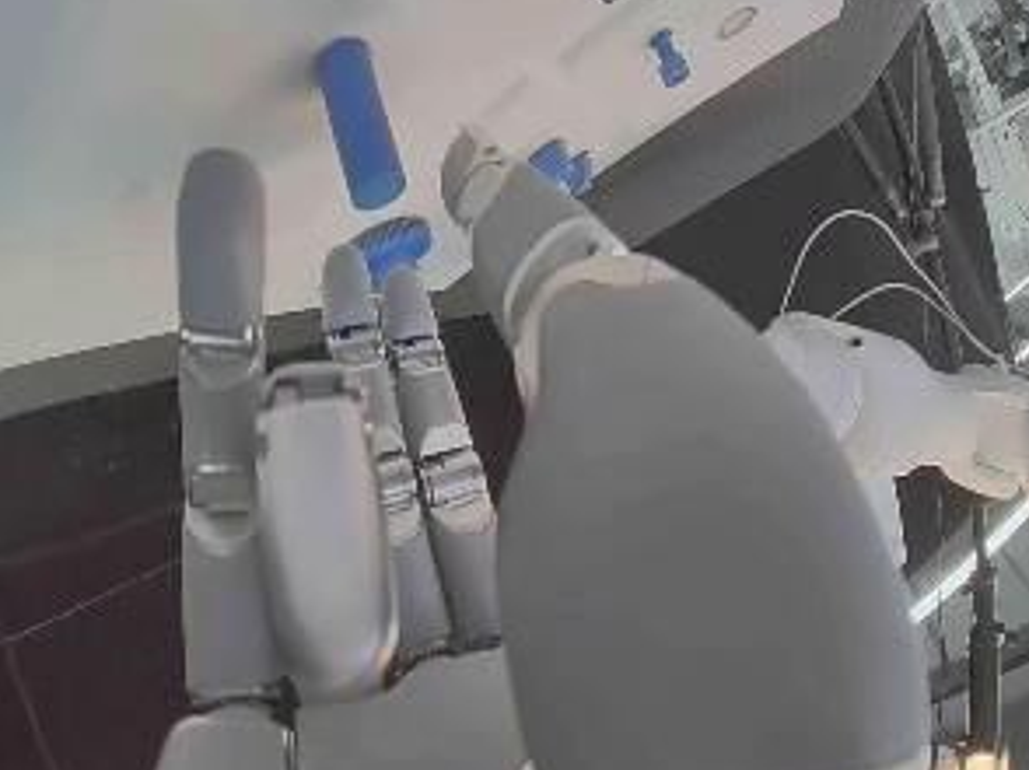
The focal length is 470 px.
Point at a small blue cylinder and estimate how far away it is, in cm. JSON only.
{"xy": [362, 124], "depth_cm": 11.5}
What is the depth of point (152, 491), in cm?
58.3
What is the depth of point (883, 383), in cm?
34.2
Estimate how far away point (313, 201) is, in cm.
19.9
